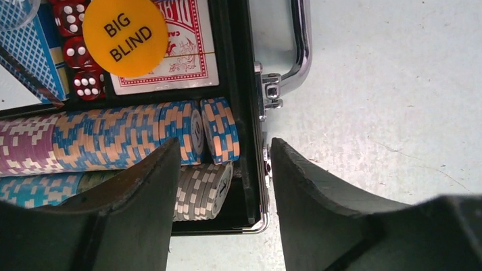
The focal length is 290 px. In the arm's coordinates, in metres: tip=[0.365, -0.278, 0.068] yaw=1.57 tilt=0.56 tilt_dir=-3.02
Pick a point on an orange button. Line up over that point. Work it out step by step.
Orange button: pixel (126, 34)
Spot straight below the gripper: (227, 134)
Offset right in the image ≈ -0.057 m
Offset up in the image ≈ 0.053 m
Image right, in the arm's axes = (cos(yaw), sin(yaw)) = (cos(1.57), sin(1.57)) = (0.001, 1.000)
Image up, in the arm's axes = (-sin(yaw), cos(yaw)) = (-1.000, 0.001)
Move = offset right · image right + offset up · image up = -0.057 · (0.001, 1.000) + 0.053 · (-1.000, 0.001) = (-0.053, -0.057) m
Goal = tip + move = (0.365, -0.278) + (-0.053, -0.057) = (0.312, -0.335) m
Distance to move = √((-0.053)² + (-0.057)²) = 0.078 m
Lined up to begin with (within 0.02 m)? 0.078 ≥ 0.02, so no
